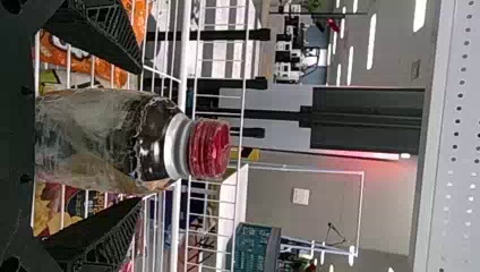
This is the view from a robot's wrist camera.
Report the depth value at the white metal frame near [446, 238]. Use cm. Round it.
31 centimetres
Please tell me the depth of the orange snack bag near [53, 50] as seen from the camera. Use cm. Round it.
33 centimetres
